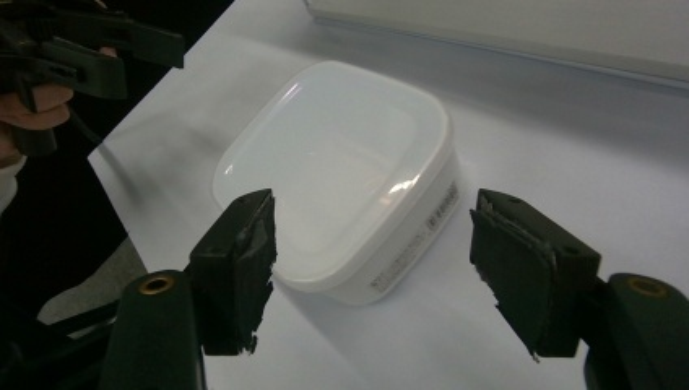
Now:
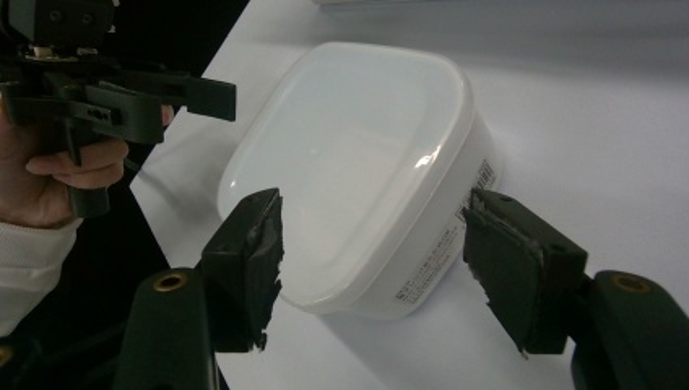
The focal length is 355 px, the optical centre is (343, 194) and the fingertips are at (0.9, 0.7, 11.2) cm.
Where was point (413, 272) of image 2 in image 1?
[387, 266]
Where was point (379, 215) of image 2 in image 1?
[368, 216]
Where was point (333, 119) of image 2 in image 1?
[331, 130]
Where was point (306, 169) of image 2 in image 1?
[301, 169]
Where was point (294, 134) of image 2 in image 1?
[292, 136]
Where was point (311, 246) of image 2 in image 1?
[297, 236]
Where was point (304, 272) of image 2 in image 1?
[292, 256]
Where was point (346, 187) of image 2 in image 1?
[338, 190]
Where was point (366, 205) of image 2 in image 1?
[356, 207]
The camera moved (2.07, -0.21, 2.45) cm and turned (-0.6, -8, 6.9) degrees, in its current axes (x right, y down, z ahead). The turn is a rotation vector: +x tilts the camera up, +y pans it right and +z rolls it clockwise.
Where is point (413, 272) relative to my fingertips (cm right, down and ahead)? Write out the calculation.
Same point in image 1: (387, 266)
Lens distortion: small
With the camera's turn undone = (387, 266) rotated by (0.6, 8, -6.9) degrees = (447, 255)
Disparity in x = 447 - 413 = 34 px
Pixels from centre = 447 - 343 = 104 px
Depth = (focal length * move right - pixels from centre * move ahead) / disparity = (355 * 2.07 - 104 * 2.45) / 34 = (734.85 - 254.8) / 34 = 480.05 / 34 = 14.1 cm
Right of the camera = (x - centre x) * depth / focal length = (413 - 343) * 14.1 / 355 = 2.8 cm
Down from the camera = (y - centre y) * depth / focal length = (272 - 194) * 14.1 / 355 = 3.1 cm
Offset = (right, down, depth) - fingertips = (2.8, 3.1, 14.1) - (0.9, 0.7, 11.2) = (1.9, 2.4, 2.9) cm
Between the fingers? no
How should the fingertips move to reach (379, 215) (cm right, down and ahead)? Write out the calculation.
Same point in image 1: (368, 216)
Lens distortion: small
With the camera's turn undone = (368, 216) rotated by (0.6, 8, -6.9) degrees = (421, 206)
Disparity in x = 421 - 379 = 42 px
Pixels from centre = 421 - 343 = 78 px
Depth = (focal length * move right - pixels from centre * move ahead) / disparity = (355 * 2.07 - 78 * 2.45) / 42 = (734.85 - 191.1) / 42 = 543.75 / 42 = 12.9 cm
Right of the camera = (x - centre x) * depth / focal length = (379 - 343) * 12.9 / 355 = 1.3 cm
Down from the camera = (y - centre y) * depth / focal length = (215 - 194) * 12.9 / 355 = 0.8 cm
Offset = (right, down, depth) - fingertips = (1.3, 0.8, 12.9) - (0.9, 0.7, 11.2) = (0.4, 0.1, 1.7) cm
Between the fingers? no
